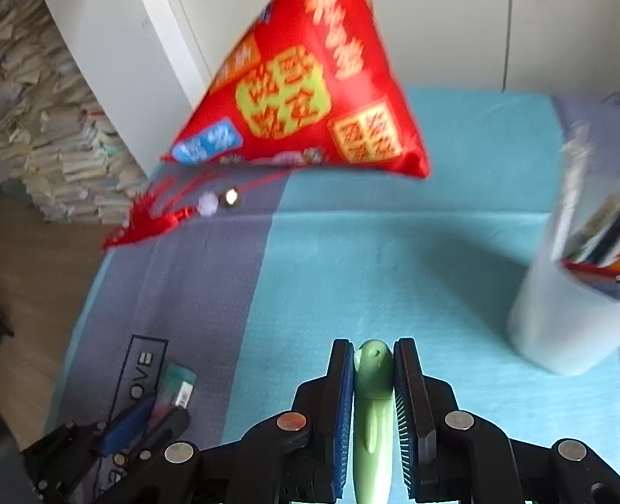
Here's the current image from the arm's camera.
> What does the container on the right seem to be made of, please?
Translucent whitish plastic
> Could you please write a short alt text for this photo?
A robot gripper works above a blue and purple tablecloth with a red triangular pouch and a cup of stationery on it.
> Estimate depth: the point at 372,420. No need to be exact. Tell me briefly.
That's 10 centimeters.
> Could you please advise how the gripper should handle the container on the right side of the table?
Grip it gently and keep it upright so the items inside don't spill out.
